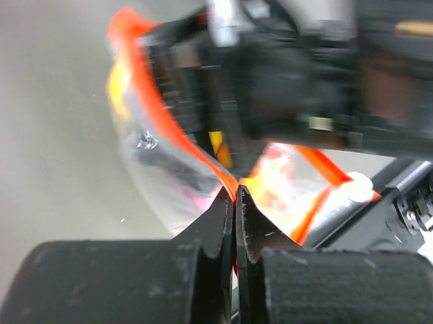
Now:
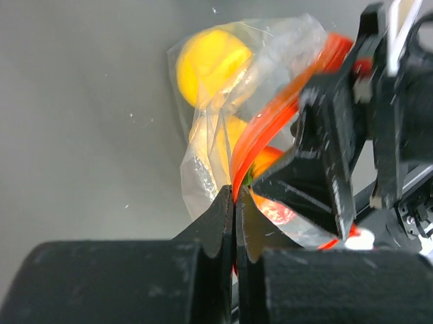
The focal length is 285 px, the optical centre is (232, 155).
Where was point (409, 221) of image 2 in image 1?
[409, 216]
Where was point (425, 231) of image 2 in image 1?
[426, 225]
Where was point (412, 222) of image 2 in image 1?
[412, 217]
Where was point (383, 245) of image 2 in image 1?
[384, 242]
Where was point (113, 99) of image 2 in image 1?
[102, 119]
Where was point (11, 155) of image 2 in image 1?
[8, 179]
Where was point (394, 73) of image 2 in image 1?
moved
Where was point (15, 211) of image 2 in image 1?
[16, 232]
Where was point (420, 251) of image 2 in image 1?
[423, 246]
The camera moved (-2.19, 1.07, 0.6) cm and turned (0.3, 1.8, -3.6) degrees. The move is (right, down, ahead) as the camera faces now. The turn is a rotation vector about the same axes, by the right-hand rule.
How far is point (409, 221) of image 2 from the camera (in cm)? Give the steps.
In image 1: (409, 216)
Lens distortion: small
Without the rotation = (409, 216) rotated by (-0.3, -1.8, 3.6) degrees = (393, 227)
Shift in x = 393 − 409 = -16 px
Pixels from centre = 393 − 232 = 161 px
Depth = (focal length × move right − pixels from centre × move ahead) ÷ shift = (285 × (-2.19) − 161 × 0.6) ÷ (-16) = (-624.15 − 96.6) ÷ (-16) = -720.75 ÷ (-16) = 45.0 cm
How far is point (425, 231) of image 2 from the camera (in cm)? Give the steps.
In image 1: (426, 225)
Lens distortion: small
Without the rotation = (426, 225) rotated by (-0.3, -1.8, 3.6) degrees = (409, 237)
Shift in x = 409 − 425 = -16 px
Pixels from centre = 409 − 232 = 177 px
Depth = (focal length × move right − pixels from centre × move ahead) ÷ shift = (285 × (-2.19) − 177 × 0.6) ÷ (-16) = (-624.15 − 106.2) ÷ (-16) = -730.35 ÷ (-16) = 45.6 cm
